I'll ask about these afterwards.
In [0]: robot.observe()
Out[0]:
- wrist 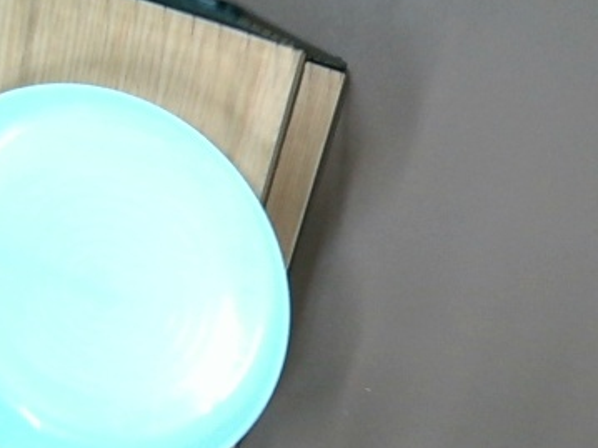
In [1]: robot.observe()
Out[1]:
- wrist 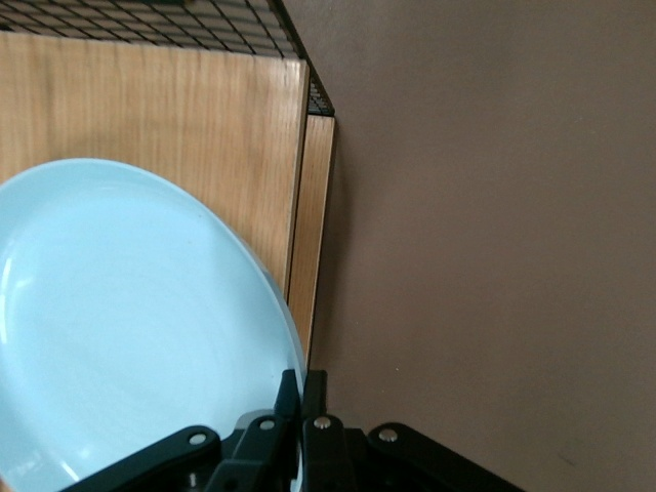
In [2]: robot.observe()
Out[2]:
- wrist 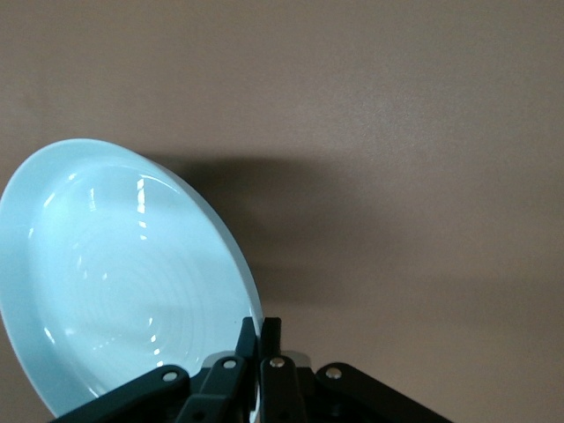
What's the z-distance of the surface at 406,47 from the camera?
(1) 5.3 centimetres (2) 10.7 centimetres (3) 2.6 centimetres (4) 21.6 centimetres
(4)
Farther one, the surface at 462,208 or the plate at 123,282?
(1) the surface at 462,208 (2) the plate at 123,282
(1)
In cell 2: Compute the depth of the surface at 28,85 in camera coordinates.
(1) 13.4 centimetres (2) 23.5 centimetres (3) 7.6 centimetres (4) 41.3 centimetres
(2)
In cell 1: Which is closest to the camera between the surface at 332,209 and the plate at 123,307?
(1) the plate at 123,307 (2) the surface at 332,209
(1)
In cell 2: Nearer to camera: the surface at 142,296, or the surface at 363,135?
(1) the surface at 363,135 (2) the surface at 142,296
(2)
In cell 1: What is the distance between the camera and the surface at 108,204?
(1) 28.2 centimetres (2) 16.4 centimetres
(2)
